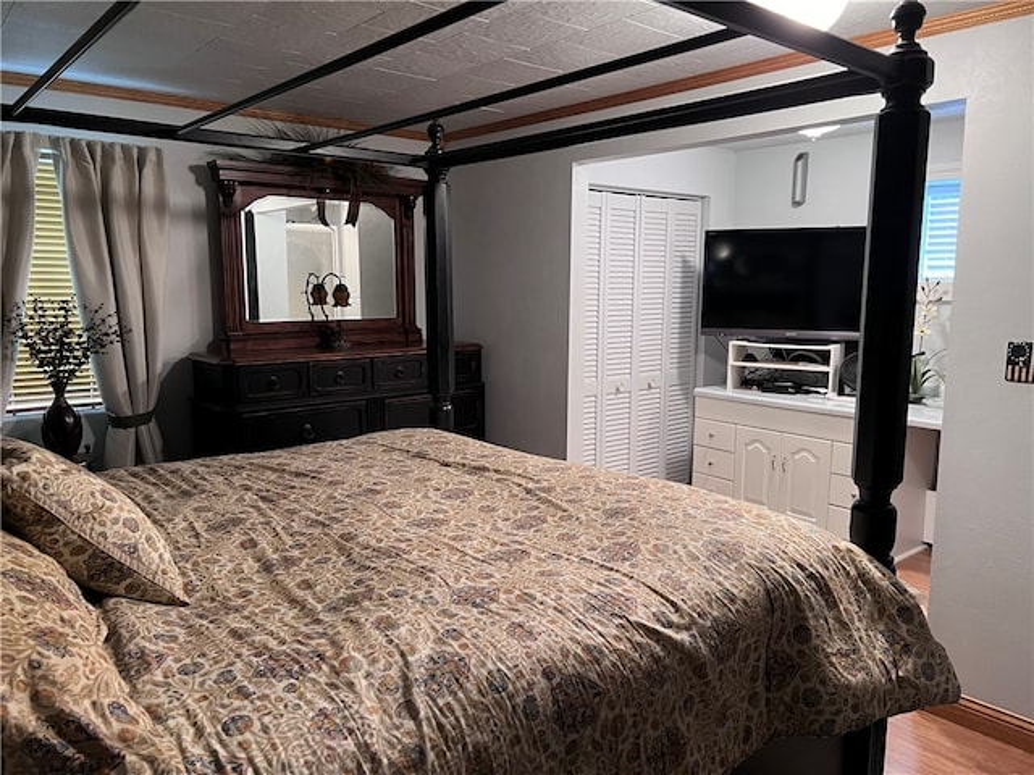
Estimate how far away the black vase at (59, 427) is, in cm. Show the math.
Edge pixels: (64, 388), (44, 446)
Physical size ≈ 26.1 cm
Apparent size = √((64 − 44)² + (446 − 388)²) = 61 px
Focal length ≈ 770 px
Distance from the camera = focal length × physical size ÷ apparent size = 770 × 26.1 ÷ 61 = 329.5 cm
